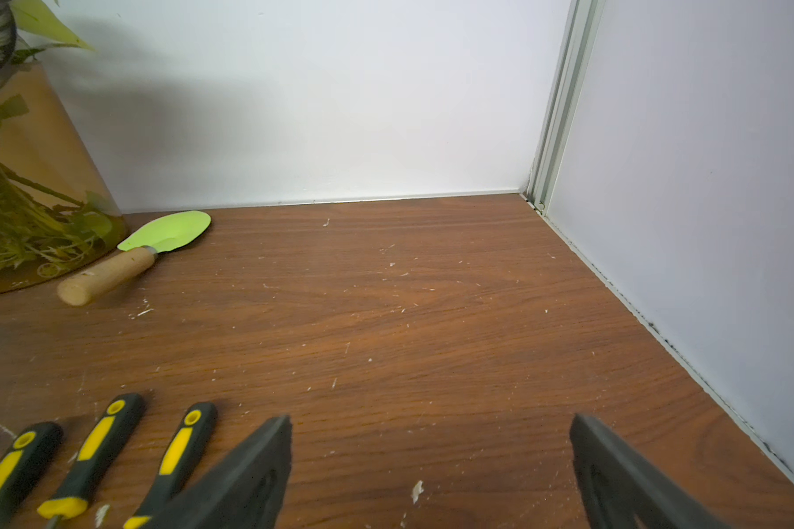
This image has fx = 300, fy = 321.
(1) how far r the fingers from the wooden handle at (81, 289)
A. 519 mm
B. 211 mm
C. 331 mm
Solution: C. 331 mm
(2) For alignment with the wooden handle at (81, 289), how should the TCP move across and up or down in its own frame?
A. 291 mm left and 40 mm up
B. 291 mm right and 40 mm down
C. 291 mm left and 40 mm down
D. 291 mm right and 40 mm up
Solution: C. 291 mm left and 40 mm down
